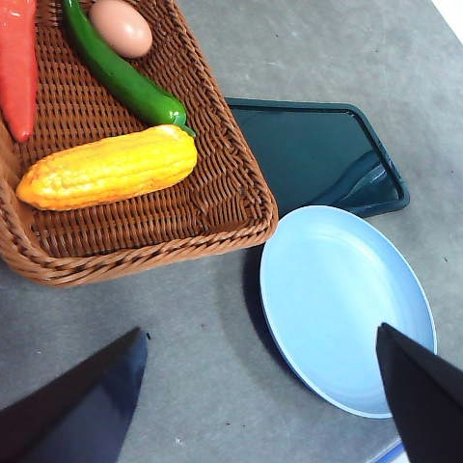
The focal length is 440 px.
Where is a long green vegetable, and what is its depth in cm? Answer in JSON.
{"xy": [121, 78], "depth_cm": 37.4}
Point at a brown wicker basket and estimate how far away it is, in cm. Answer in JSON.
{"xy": [145, 258], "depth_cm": 27.0}
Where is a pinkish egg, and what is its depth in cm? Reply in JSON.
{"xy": [121, 27], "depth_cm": 39.1}
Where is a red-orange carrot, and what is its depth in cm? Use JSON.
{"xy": [13, 58], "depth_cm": 31.8}
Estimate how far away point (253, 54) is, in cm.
56.2
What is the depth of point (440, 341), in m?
0.476
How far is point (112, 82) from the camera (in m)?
0.376
